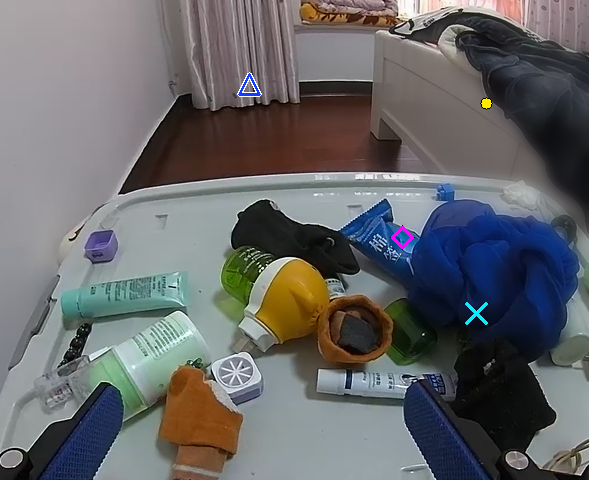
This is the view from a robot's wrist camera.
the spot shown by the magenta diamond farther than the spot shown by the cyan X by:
4.3in.
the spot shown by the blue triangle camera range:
69.5in.
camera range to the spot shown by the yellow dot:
25.5in.
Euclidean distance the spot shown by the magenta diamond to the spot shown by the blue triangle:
67.3in.
